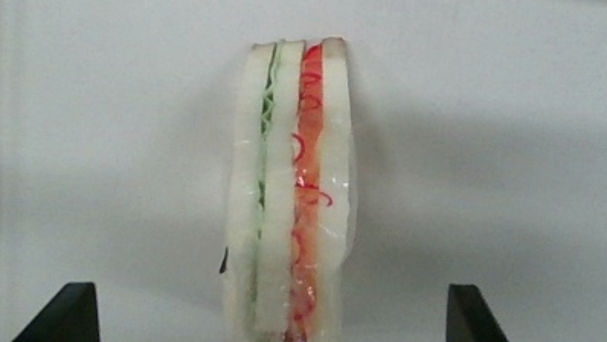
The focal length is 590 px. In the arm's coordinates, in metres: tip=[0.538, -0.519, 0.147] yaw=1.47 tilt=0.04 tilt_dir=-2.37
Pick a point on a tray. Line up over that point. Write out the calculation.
Tray: pixel (549, 125)
Going straight down, the gripper lands at: (295, 207)
Gap right in the image ≈ 0.124 m
Gap up in the image ≈ 0.020 m
Image right, in the arm's axes = (cos(yaw), sin(yaw)) = (cos(1.47), sin(1.47)) = (0.101, 0.995)
Image up, in the arm's axes = (-sin(yaw), cos(yaw)) = (-0.995, 0.101)
Move = gap right · image right + gap up · image up = 0.124 · (0.101, 0.995) + 0.020 · (-0.995, 0.101) = (-0.007, 0.125) m
Goal = tip + move = (0.538, -0.519) + (-0.007, 0.125) = (0.531, -0.394) m
Length of the move = √((-0.007)² + 0.125²) = 0.125 m
Lined up already (within 0.02 m)? 0.125 ≥ 0.02, so no
